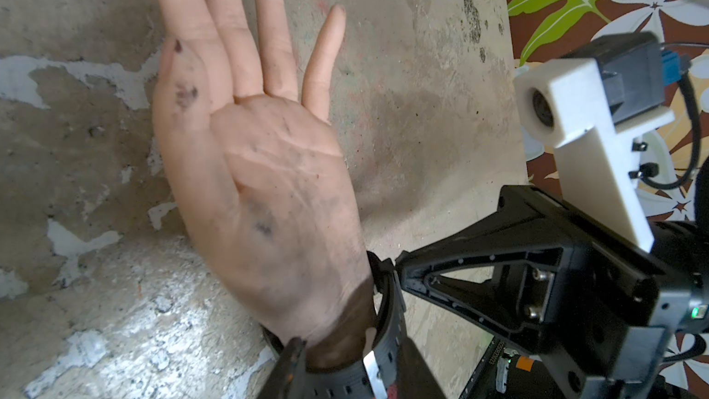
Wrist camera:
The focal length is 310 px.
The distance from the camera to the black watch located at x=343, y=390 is 13.3 cm.
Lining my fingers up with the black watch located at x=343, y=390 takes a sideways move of 0.5 cm to the left.
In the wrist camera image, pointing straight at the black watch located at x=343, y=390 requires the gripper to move down.
